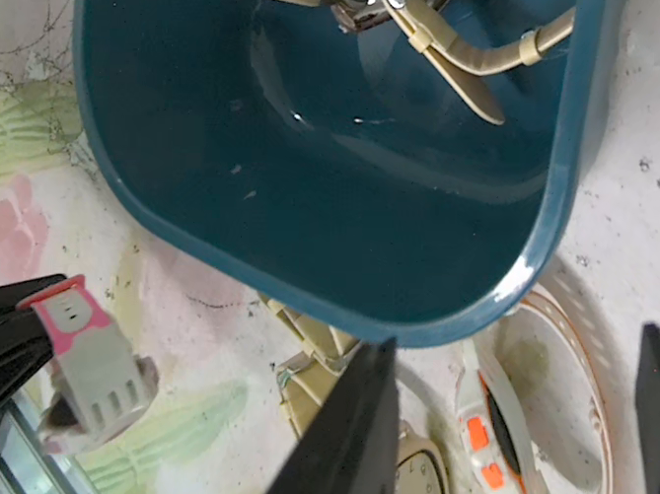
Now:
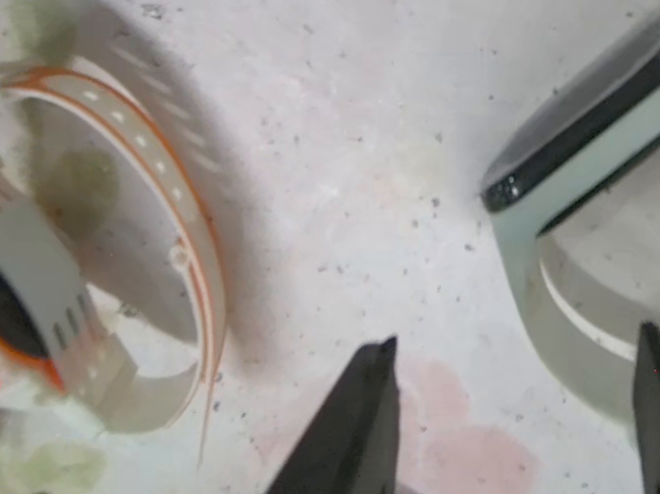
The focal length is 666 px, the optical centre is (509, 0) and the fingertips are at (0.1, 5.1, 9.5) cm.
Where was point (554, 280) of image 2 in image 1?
out of view
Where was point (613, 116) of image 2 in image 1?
out of view
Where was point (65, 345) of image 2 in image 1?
[527, 469]
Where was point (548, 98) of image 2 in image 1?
out of view
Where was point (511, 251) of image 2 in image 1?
out of view
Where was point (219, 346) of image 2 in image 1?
out of view
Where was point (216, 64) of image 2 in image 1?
[617, 299]
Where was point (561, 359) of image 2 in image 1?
out of view
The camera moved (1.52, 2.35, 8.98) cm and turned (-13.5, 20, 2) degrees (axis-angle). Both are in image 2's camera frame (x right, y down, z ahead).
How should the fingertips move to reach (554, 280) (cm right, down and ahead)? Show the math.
Same point in image 1: out of view, so can't triangulate
Depth by eye ≈ 12.5 cm
Right of the camera ≈ 0.8 cm
Down from the camera ≈ 4.9 cm
From the fingertips = (right, down, depth) − fingertips = (0.8, 4.9, 12.5) − (0.1, 5.1, 9.5) = (0.7, -0.2, 3.0) cm
Between the fingers? no
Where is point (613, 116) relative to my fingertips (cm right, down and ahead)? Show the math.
Same point in image 1: out of view, so can't triangulate
Depth by eye ≈ 9.8 cm
Right of the camera = (x − centre x) × depth / focal length = (613 − 509) × 9.8 / 666 = 1.5 cm
Down from the camera = (y − centre y) × depth / focal length = (116 − 0) × 9.8 / 666 = 1.7 cm
From the fingertips = (right, down, depth) − fingertips = (1.5, 1.7, 9.8) − (0.1, 5.1, 9.5) = (1.4, -3.4, 0.3) cm
Between the fingers? no
